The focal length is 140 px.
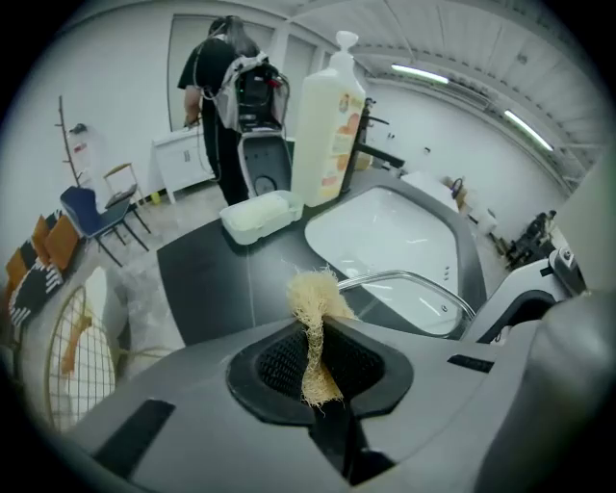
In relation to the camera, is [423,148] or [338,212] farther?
[423,148]

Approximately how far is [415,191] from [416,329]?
1.882ft

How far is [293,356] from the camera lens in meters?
0.077

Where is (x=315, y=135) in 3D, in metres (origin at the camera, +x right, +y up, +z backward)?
(0.003, 0.173, -0.195)

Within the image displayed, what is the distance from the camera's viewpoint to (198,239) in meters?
0.185

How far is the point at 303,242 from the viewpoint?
0.702 ft

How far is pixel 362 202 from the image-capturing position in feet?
1.150

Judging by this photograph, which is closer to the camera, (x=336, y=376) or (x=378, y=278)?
(x=336, y=376)

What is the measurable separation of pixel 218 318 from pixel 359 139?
15.20 inches

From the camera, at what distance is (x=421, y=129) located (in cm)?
270.9

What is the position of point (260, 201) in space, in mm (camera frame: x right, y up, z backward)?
(-82, 69, -215)

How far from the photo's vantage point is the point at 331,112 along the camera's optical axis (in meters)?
0.163

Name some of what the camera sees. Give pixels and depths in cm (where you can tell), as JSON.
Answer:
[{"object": "white soap dish", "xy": [255, 214], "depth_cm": 19.6}, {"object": "orange-labelled detergent bottle", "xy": [327, 119], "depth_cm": 17.2}, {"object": "person", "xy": [214, 90]}, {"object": "pale fibre scrubber", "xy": [315, 295], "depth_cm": 9.9}]

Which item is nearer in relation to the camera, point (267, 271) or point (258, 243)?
point (267, 271)

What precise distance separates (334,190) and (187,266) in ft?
0.936

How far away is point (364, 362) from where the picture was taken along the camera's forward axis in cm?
6.1

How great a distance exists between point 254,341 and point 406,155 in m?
4.959

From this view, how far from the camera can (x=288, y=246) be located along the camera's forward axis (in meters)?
0.204
